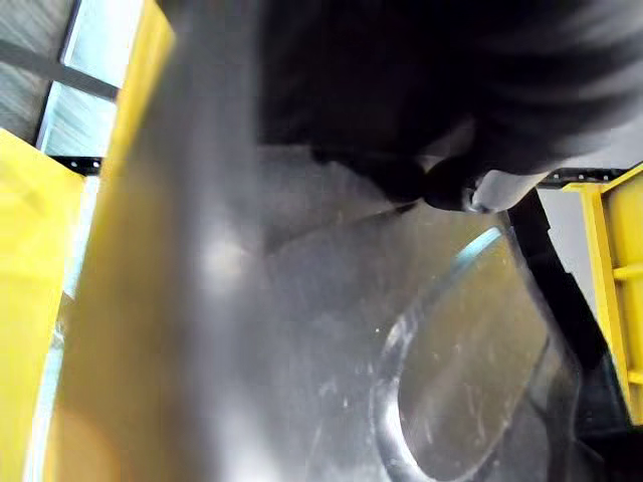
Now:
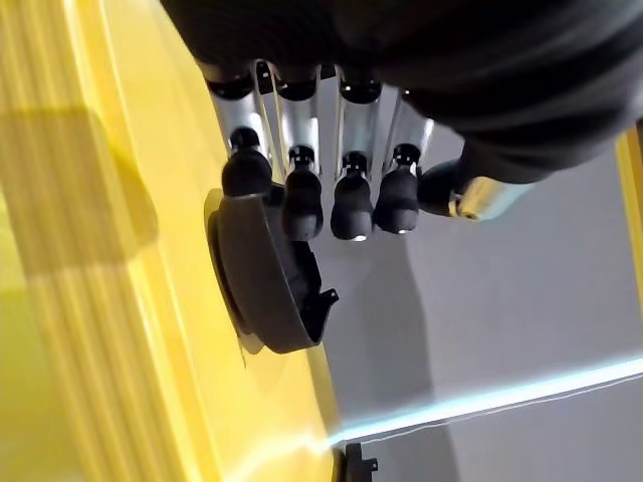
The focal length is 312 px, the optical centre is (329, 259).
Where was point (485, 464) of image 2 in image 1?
out of view
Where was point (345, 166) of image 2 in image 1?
moved
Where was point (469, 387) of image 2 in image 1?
out of view
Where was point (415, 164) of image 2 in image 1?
moved
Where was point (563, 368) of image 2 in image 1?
out of view
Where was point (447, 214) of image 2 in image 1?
on the gripper
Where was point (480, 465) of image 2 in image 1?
out of view
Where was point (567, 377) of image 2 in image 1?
out of view
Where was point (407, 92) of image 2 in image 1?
on the gripper
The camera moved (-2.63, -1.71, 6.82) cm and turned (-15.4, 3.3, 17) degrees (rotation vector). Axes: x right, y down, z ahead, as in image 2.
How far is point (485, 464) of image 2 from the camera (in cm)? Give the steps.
Match in image 1: out of view, so can't triangulate
Depth by eye ≈ 82.8 cm
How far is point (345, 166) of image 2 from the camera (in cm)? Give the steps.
Match in image 1: it moved, so can't triangulate
Depth by eye ≈ 13.2 cm
